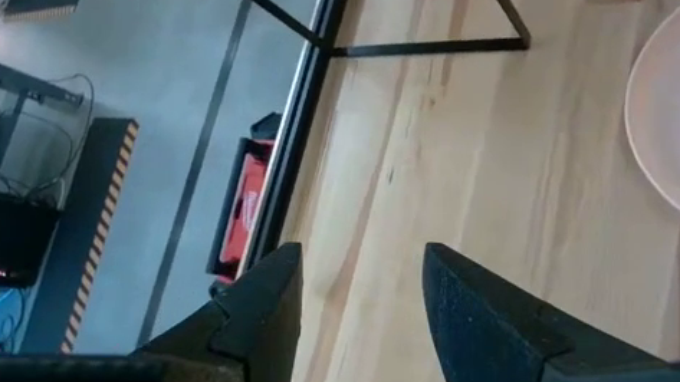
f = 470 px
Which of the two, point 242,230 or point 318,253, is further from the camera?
point 242,230
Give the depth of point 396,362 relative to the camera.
roughly 37.6 cm
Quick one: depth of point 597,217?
roughly 32.1 cm
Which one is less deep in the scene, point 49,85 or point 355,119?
point 355,119
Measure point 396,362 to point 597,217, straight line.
roughly 18.5 cm
